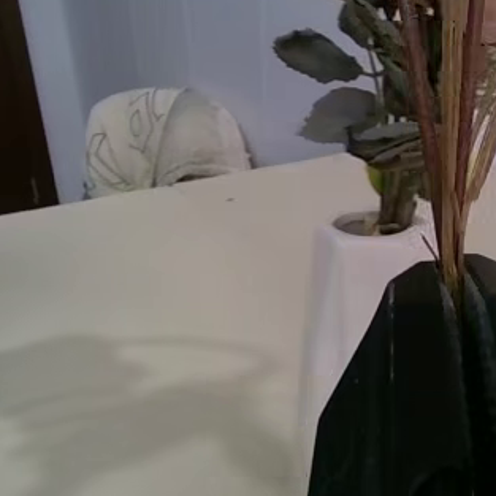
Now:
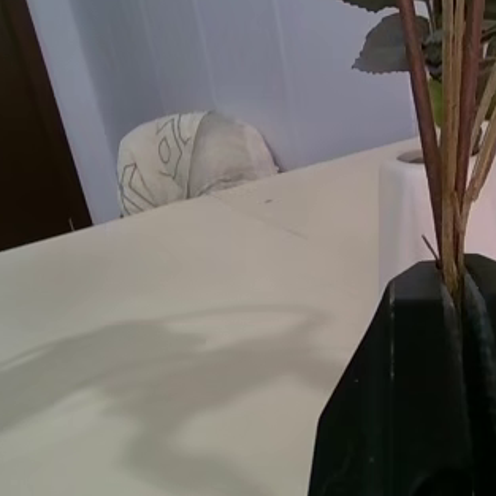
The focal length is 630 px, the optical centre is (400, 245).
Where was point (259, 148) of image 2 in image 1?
[231, 133]
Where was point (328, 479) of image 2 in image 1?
on the gripper
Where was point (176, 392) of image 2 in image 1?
[112, 402]
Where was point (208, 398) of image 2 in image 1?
[143, 413]
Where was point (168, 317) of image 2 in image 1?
[115, 319]
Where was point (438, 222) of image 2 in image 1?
on the gripper
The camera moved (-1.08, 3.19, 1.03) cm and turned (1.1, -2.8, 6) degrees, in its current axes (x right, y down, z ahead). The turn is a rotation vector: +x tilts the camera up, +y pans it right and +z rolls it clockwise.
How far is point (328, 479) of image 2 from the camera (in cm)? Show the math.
In image 1: it moves with the camera, so can't triangulate
Depth ≈ 6.2 cm
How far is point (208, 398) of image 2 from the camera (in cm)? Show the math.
In image 1: (143, 413)
Lens distortion: small
Without the rotation = (143, 413) rotated by (-1.1, 2.8, -6) degrees = (196, 447)
Shift in y = 447 - 398 = 49 px
Pixels from centre = 447 - 245 = 202 px
Depth = (focal length × move down - pixels from centre × move ahead) / shift = (630 × 3.19 - 202 × 1.03) / 49 = (2009.7 - 208.06) / 49 = 1801.64 / 49 = 36.8 cm
